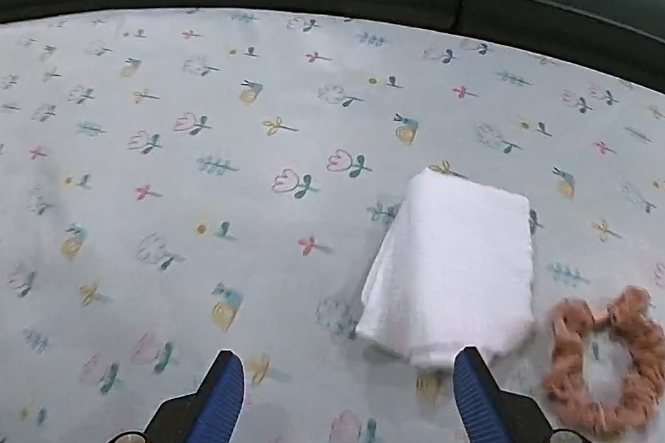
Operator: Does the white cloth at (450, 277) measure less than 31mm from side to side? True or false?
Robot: false
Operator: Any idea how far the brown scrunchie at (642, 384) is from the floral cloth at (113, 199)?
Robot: about 289mm
